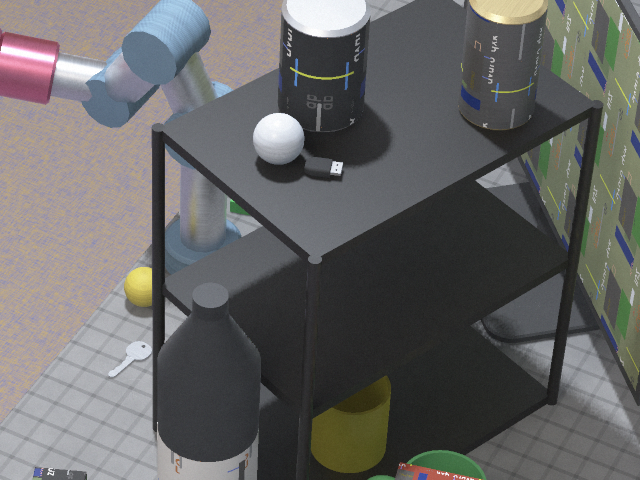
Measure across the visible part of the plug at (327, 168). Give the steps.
True size ≈ 3.0 cm
Endpoints: (305, 165), (341, 170)
Size in the image = √((341 - 305)² + (170 - 165)²) = 36 px
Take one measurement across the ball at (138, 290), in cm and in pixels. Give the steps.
True size ≈ 3.7 cm
Endpoints: (138, 268), (138, 305)
Size in the image = 305 - 268 = 37 px
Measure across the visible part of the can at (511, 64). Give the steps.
True size ≈ 6.5 cm
Endpoints: (462, 59), (539, 67)
Size in the image = √((539 - 462)² + (67 - 59)²) = 77 px
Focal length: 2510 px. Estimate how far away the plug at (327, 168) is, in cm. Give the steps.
Depth = focal length · true size / size in the image = 2510 · 3.0 / 36 = 209.2 cm
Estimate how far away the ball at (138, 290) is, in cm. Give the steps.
Depth = focal length · true size / size in the image = 2510 · 3.7 / 37 = 251.0 cm
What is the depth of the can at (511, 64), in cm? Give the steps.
Depth = focal length · true size / size in the image = 2510 · 6.5 / 77 = 211.9 cm
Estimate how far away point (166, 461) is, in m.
2.166
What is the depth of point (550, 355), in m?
2.473
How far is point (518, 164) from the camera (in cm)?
268.1
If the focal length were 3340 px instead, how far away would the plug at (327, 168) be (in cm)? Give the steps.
Depth = focal length · true size / size in the image = 3340 · 3.0 / 36 = 278.3 cm
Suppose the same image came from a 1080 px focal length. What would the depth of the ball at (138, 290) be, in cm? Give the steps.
Depth = focal length · true size / size in the image = 1080 · 3.7 / 37 = 108.0 cm
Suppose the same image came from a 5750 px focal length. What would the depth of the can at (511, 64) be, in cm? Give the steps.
Depth = focal length · true size / size in the image = 5750 · 6.5 / 77 = 485.4 cm
